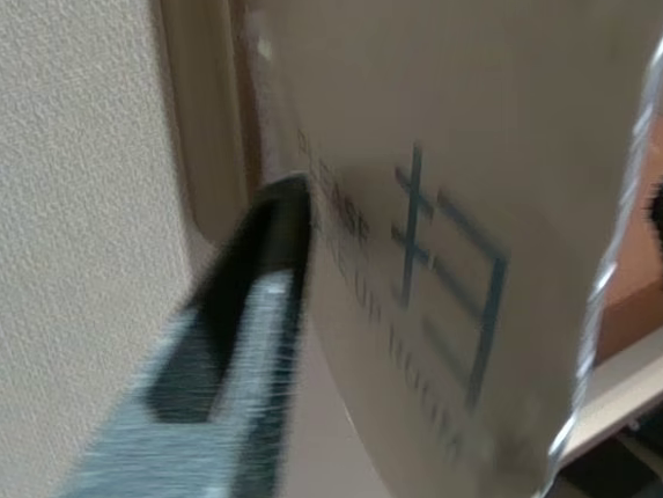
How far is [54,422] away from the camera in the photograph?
19.1 cm

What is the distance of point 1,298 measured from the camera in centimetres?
16.6

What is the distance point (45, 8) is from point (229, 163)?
4.7 centimetres

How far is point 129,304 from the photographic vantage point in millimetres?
186

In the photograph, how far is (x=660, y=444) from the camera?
3.214ft

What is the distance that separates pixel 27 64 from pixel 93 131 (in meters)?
0.019

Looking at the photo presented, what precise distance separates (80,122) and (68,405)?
0.243 ft

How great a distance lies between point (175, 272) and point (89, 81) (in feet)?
0.176

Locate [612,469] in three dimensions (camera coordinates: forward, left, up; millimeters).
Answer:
(955, -369, -288)

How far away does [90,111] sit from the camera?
6.08 inches

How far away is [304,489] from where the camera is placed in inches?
10.89

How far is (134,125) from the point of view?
0.161 m

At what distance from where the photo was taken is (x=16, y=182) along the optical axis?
0.155 meters

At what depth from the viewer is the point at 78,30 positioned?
0.145 m

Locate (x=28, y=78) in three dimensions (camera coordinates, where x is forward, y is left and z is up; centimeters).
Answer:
(14.5, 5.5, 3.2)

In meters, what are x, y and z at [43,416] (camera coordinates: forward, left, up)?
(0.188, 0.067, -0.039)

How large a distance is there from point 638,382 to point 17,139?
633 millimetres
